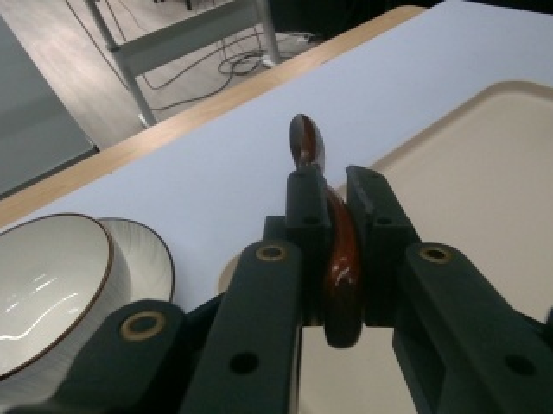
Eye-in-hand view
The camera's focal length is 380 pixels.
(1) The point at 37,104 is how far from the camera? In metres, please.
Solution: Looks like 1.533 m.
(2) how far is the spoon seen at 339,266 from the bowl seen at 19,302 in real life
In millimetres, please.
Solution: The distance is about 266 mm.
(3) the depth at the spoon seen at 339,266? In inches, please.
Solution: 3.3 in from the camera.
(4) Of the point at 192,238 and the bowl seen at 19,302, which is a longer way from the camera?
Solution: My answer is the point at 192,238.
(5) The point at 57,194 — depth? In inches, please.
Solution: About 18.4 in from the camera.
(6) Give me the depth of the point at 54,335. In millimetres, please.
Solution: Its depth is about 271 mm.
